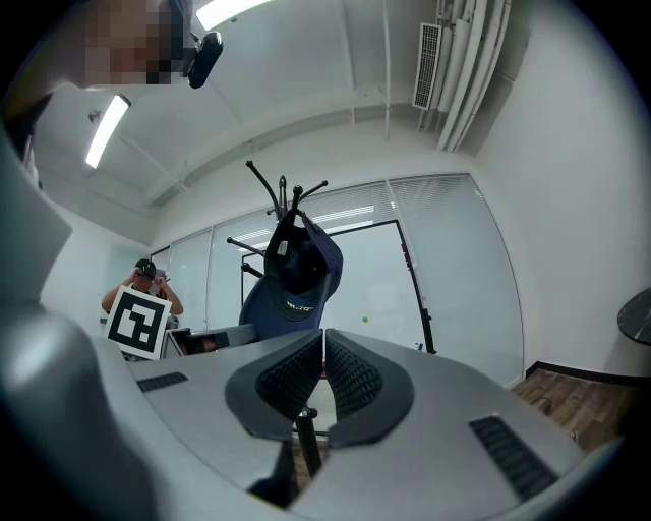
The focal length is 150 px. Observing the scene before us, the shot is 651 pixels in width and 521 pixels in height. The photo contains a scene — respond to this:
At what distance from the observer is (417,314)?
2.457ft

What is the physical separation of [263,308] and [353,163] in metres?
1.849

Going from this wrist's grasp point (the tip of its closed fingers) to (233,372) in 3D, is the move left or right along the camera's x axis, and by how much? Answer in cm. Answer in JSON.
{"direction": "left", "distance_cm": 3.2}

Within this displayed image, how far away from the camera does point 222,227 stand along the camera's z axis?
1.769m

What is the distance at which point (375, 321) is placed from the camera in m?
0.798

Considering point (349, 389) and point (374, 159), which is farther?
point (374, 159)

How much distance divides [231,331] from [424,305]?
1361 mm

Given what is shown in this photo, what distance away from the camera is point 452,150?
4.449 feet

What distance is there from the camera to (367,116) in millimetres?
1671

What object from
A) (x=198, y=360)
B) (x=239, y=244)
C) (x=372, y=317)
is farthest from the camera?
(x=372, y=317)

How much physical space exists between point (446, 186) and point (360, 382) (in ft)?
6.531

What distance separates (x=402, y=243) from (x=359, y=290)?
15.09 inches

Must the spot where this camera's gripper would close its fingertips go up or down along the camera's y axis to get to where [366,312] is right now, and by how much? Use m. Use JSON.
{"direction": "down", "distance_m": 0.263}

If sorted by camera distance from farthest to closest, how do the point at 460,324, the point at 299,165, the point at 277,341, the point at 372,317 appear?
the point at 299,165 → the point at 460,324 → the point at 372,317 → the point at 277,341

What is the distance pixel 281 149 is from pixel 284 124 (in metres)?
0.399

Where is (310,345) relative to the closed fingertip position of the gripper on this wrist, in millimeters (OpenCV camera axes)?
(-2, 4, -16)

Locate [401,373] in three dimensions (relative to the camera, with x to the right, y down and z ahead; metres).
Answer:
(0.032, 0.050, 0.052)

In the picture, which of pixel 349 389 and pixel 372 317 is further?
pixel 372 317

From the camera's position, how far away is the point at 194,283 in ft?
5.371

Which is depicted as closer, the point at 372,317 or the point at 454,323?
the point at 372,317

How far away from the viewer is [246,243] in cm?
160.3

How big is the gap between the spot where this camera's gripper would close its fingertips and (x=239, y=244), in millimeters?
454

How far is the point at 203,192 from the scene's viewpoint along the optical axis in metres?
2.124

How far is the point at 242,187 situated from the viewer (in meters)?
1.888

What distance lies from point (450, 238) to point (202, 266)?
2798 millimetres

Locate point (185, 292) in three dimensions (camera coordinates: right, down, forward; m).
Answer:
(-1.909, 0.489, 1.644)

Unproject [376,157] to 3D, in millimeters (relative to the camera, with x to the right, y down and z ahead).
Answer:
(598, -1162, 1565)
